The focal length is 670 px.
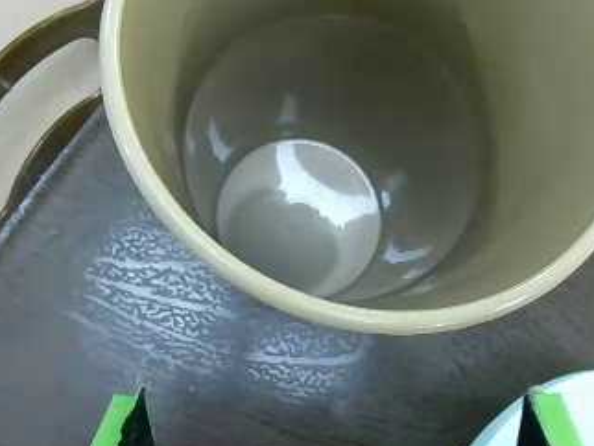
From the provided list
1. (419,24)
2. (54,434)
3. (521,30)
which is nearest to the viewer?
(521,30)

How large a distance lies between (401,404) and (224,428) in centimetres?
6.7

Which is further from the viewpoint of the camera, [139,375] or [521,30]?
[139,375]

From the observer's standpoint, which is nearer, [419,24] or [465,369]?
[419,24]

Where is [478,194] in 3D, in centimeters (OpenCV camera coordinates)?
(4.7, -0.7, 16.8)

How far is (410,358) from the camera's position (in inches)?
9.82

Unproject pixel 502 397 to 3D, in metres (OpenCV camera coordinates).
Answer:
(0.081, 0.069, 0.250)

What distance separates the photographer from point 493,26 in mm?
136

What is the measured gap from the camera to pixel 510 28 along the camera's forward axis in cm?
13.1

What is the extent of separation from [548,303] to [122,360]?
16.9cm

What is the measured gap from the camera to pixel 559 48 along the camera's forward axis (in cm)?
11.9

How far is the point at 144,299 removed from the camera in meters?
0.24

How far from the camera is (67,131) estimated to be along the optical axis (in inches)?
9.89

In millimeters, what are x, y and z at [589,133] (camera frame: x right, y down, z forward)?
(52, -16, 111)

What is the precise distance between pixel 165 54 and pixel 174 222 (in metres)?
0.05

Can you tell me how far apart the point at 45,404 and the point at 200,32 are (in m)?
0.16

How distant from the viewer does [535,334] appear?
0.26 m

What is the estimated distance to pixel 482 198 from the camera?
0.17 meters

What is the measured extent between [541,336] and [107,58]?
0.22 metres

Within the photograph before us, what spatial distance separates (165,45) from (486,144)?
0.08m

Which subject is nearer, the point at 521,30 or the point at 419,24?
the point at 521,30

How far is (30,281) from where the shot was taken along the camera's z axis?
241mm

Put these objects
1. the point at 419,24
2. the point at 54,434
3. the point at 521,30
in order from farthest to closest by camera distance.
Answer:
1. the point at 54,434
2. the point at 419,24
3. the point at 521,30
